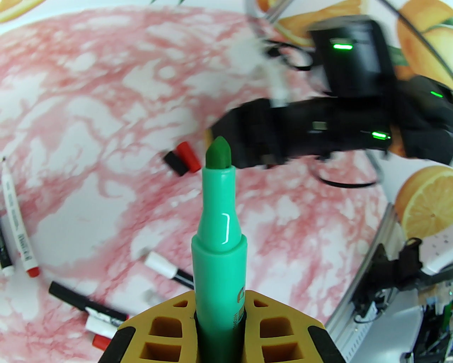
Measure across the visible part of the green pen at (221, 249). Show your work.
True size ≈ 1.3 cm
Edges: (191, 249), (246, 249)
Apparent size = 246 − 191 = 55 px
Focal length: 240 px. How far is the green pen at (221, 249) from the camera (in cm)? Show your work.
Depth = focal length × true size ÷ apparent size = 240 × 1.3 ÷ 55 = 5.7 cm
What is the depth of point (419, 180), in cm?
50.6
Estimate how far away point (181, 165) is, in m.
0.274
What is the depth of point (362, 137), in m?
0.175
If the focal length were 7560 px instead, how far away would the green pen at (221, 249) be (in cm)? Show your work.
Depth = focal length × true size ÷ apparent size = 7560 × 1.3 ÷ 55 = 178.7 cm
